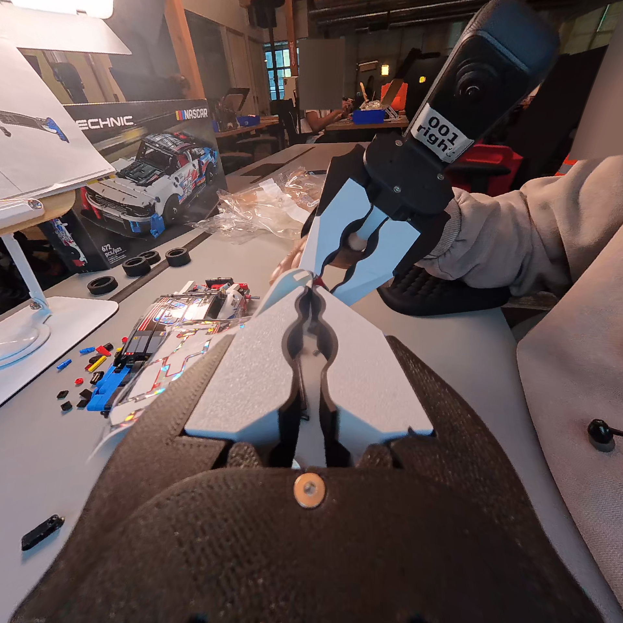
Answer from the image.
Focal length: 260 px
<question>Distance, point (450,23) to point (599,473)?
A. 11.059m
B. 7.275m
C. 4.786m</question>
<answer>B.</answer>
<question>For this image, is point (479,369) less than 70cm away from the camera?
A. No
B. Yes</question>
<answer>B.</answer>
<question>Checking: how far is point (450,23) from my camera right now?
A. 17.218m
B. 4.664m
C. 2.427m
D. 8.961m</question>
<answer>B.</answer>
